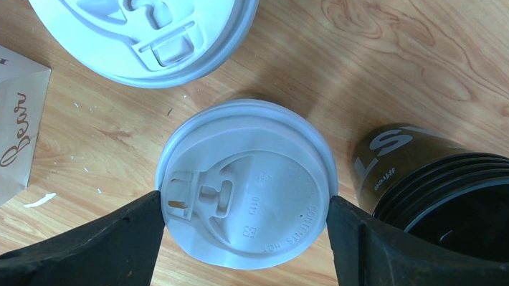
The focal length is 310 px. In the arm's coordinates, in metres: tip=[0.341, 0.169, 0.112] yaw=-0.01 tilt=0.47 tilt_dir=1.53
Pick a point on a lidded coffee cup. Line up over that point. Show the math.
Lidded coffee cup: at (246, 179)
Spot straight below the gripper: (244, 198)
Error right in the image ≈ 0.002 m
Error up in the image ≈ 0.015 m
Image right, in the arm's axes = (cos(yaw), sin(yaw)) = (cos(-0.01), sin(-0.01)) = (1.000, -0.010)
Image up, in the arm's axes = (-sin(yaw), cos(yaw)) = (0.010, 1.000)
Move = error right · image right + error up · image up = 0.002 · (1.000, -0.010) + 0.015 · (0.010, 1.000) = (0.002, 0.015) m
Target = tip + move = (0.341, 0.169) + (0.002, 0.015) = (0.343, 0.184) m
Length of the move = √(0.002² + 0.015²) = 0.015 m
Lined up already (within 0.02 m)? 0.015 < 0.02, so yes
